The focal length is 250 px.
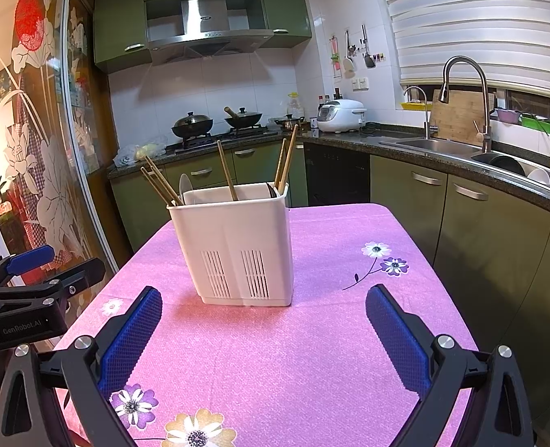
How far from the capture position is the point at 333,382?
0.711 feet

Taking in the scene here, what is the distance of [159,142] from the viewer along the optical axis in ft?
5.550

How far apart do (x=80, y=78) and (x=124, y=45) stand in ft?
1.405

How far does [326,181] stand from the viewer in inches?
56.12

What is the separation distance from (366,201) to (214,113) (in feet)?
5.116

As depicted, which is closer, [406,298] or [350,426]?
[350,426]

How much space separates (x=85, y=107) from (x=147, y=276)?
1483mm

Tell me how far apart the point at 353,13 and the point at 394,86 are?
26.76 inches

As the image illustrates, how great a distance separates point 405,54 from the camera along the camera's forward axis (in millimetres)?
1178

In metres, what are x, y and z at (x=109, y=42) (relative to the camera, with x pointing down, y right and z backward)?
(-1.306, -1.162, -1.143)

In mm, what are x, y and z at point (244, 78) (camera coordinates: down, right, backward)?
(-1319, -266, -2008)

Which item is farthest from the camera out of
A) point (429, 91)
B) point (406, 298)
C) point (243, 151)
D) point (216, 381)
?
point (243, 151)

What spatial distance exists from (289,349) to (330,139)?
1195mm

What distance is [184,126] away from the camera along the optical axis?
161.2 centimetres

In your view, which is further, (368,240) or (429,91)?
(429,91)

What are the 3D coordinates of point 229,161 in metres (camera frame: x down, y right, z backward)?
(-0.432, -0.315, -1.685)

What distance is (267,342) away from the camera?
11.00 inches

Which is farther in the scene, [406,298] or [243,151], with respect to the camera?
[243,151]

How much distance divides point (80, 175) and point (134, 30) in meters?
1.175

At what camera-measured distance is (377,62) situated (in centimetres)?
135.0

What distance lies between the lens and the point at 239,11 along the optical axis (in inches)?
67.98

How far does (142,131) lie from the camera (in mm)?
1821

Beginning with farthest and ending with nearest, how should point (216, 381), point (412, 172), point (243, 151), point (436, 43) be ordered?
point (243, 151), point (436, 43), point (412, 172), point (216, 381)
